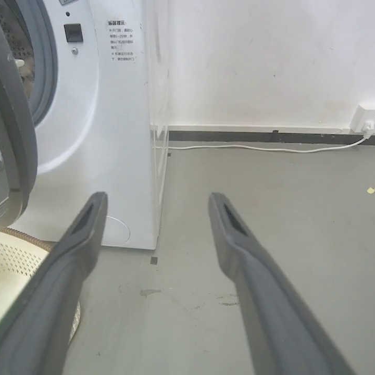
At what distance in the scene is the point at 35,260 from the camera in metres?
0.49

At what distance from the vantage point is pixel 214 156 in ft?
3.14

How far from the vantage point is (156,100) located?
0.44m

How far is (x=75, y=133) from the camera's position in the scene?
0.41m

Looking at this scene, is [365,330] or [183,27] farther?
[183,27]

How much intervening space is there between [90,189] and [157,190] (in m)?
0.14

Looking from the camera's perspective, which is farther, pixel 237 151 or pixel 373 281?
pixel 237 151

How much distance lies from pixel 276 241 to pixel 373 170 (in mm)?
499

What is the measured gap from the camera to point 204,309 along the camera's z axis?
1.770 ft

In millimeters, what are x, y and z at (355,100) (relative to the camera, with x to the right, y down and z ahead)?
(573, -298, 938)

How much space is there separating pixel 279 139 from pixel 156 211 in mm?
655

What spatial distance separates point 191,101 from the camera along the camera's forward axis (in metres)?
0.92

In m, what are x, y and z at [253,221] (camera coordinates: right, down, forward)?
(0.179, 0.093, 0.729)

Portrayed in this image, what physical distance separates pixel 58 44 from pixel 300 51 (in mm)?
752

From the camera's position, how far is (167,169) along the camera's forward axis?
883 millimetres

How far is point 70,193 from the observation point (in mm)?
480

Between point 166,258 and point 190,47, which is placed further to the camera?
point 190,47
